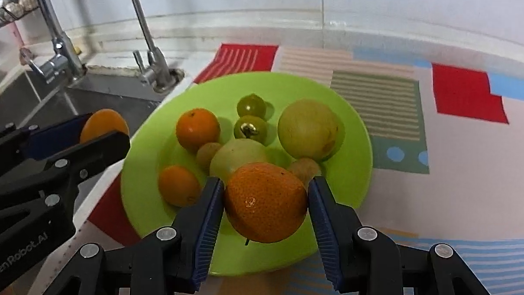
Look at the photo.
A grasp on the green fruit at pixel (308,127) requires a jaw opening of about 1.8 inches.
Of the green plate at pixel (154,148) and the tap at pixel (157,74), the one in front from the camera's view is the green plate.
